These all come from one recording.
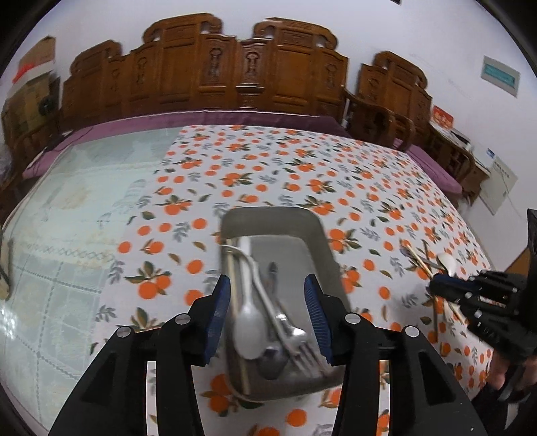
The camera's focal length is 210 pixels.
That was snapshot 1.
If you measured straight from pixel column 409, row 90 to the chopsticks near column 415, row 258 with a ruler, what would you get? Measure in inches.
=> 59.2in
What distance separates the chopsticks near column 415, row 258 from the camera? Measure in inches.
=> 11.6in
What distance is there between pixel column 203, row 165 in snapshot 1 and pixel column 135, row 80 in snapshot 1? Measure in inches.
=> 45.7in
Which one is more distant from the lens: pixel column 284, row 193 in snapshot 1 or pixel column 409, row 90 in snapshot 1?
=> pixel column 409, row 90 in snapshot 1
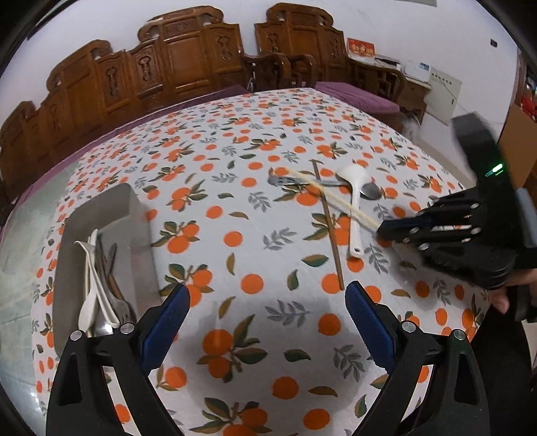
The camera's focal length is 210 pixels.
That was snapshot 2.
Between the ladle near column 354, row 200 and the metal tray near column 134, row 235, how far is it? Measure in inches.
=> 10.1in
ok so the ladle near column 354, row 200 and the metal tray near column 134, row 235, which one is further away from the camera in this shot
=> the ladle
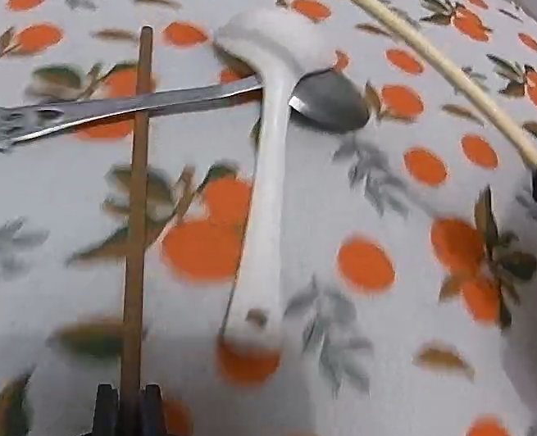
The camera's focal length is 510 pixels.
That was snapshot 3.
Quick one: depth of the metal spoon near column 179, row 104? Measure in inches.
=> 7.5in
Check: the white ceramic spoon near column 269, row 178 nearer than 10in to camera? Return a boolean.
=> true
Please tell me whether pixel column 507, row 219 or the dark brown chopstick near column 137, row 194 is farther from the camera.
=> pixel column 507, row 219
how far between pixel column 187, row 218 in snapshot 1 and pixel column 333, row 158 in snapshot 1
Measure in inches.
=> 15.3in
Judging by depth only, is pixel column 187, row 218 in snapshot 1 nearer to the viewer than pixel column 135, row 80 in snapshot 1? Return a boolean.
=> true
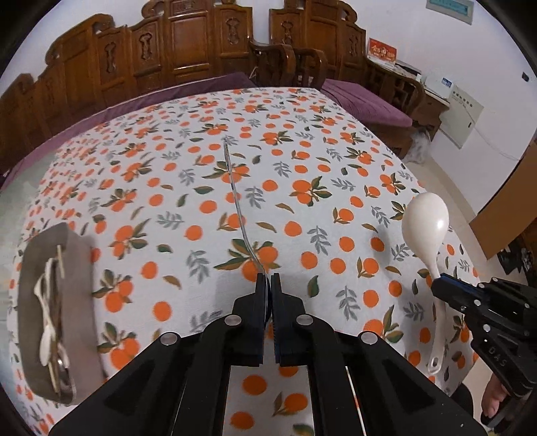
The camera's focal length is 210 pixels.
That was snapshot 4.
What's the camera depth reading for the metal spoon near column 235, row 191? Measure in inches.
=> 10.5in
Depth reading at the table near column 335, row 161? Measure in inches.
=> 12.8in
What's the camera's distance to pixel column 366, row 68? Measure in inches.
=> 38.7in
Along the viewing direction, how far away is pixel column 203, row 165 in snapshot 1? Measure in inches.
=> 15.9in
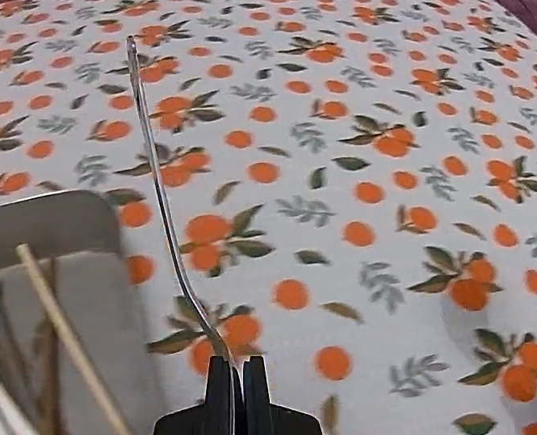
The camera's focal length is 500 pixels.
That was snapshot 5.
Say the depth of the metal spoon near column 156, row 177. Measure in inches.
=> 13.6in
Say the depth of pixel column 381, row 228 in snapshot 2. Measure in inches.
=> 7.8in
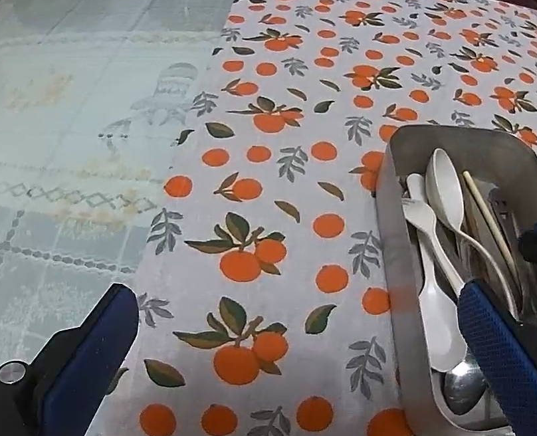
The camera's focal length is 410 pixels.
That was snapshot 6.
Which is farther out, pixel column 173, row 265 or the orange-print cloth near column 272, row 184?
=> the orange-print cloth near column 272, row 184
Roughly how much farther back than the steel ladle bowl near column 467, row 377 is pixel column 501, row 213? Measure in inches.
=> 2.9in
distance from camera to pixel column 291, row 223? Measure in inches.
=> 11.5in
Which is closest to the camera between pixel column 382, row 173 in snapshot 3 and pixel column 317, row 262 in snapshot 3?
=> pixel column 317, row 262 in snapshot 3
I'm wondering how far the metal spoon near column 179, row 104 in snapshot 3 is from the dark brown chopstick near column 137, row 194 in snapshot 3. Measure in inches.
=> 1.8in
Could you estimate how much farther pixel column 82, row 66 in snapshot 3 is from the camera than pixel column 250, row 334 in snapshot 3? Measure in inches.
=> 2.1in
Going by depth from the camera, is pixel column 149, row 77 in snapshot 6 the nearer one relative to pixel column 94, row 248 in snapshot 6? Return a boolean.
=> false
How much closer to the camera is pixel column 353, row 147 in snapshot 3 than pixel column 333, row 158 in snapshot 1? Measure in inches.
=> 11.7in
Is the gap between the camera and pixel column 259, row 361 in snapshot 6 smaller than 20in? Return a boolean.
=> true
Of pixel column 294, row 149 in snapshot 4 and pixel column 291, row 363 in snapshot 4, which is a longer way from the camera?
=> pixel column 294, row 149 in snapshot 4
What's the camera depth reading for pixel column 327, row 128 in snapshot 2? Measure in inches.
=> 15.5in
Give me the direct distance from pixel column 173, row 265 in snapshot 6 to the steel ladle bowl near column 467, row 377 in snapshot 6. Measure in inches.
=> 8.0in
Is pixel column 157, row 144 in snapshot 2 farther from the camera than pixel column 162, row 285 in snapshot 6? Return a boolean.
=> true
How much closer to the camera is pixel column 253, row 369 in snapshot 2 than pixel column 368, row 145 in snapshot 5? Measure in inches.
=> 9.7in
